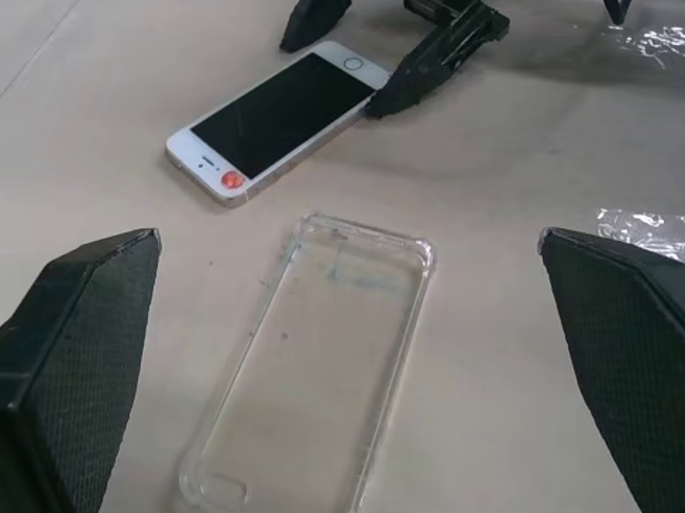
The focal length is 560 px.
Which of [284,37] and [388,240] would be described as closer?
[388,240]

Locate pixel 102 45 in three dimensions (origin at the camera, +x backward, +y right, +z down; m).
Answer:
(-0.308, -0.140, -0.123)

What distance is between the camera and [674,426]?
2.76 inches

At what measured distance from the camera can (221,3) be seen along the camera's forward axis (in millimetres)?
329

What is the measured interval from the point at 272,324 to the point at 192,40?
0.190 metres

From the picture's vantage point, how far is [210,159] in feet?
0.826

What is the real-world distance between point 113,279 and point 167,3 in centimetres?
30.9

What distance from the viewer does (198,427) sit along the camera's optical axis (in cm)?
18.6

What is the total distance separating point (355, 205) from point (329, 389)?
0.083m

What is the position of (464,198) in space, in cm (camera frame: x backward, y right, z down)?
(-24.2, 5.2, -2.5)

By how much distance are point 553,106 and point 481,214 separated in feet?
0.268

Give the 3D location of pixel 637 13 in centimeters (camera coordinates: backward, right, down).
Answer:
(-31.7, 16.7, -13.8)

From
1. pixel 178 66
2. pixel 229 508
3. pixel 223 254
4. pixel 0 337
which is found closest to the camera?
pixel 0 337

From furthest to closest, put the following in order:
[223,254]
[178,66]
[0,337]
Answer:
[178,66], [223,254], [0,337]

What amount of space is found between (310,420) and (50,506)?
5.10 inches

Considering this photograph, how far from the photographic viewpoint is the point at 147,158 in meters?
0.256

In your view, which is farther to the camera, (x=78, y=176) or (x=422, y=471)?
(x=78, y=176)

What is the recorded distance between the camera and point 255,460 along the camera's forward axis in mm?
181

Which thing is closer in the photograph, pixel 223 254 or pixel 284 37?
pixel 223 254

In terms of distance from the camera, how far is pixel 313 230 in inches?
9.17

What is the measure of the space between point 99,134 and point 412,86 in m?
0.155

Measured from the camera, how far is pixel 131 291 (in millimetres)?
85

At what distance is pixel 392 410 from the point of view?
7.49 inches
